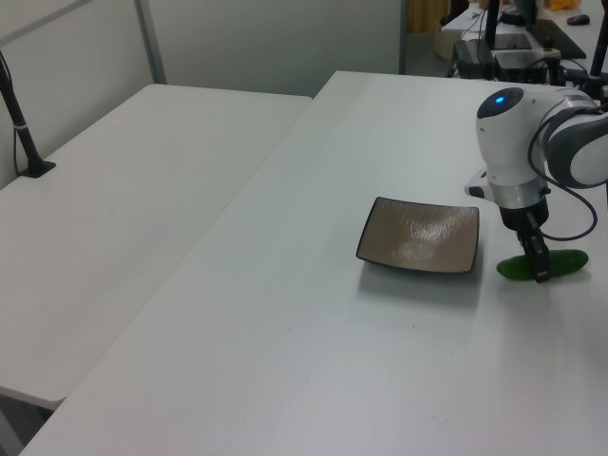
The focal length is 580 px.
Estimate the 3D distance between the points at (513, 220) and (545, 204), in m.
0.057
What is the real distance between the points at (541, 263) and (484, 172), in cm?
18.1
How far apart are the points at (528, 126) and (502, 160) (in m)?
0.061
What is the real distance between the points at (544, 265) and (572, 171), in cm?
24.5
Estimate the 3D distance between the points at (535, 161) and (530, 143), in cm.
3.8
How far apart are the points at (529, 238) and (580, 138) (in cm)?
23.9
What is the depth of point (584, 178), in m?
0.794
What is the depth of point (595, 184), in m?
0.804
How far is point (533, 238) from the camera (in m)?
0.975
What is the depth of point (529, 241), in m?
0.974
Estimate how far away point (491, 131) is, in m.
0.865
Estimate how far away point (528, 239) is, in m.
0.974
